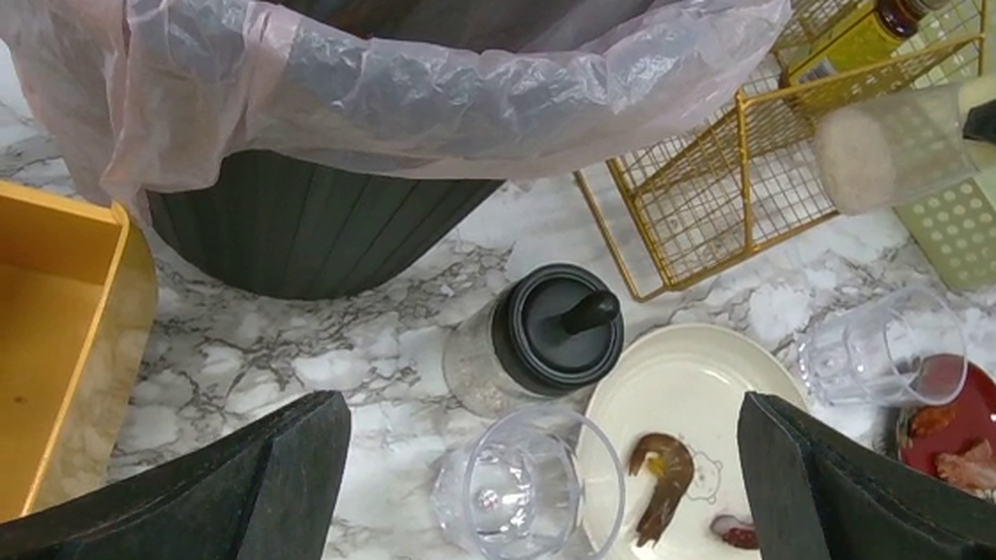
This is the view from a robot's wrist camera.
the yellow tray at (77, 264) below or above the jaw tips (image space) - Above.
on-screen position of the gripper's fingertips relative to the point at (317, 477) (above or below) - Above.
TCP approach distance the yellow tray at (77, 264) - 8.8 centimetres.
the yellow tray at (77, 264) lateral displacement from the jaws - 16.6 centimetres left.
